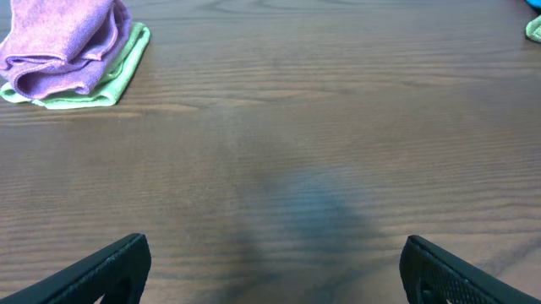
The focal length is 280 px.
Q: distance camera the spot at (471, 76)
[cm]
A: That's 32.9 cm.
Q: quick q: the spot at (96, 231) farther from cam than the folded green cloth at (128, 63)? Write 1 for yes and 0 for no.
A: 0
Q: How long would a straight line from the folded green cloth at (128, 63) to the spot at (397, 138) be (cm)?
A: Just about 32.5 cm.
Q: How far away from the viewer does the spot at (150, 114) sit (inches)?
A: It's roughly 11.8 in from the lens.
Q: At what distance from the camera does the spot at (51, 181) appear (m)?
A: It's about 0.248 m away.
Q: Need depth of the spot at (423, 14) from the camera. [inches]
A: Maybe 16.7 in.
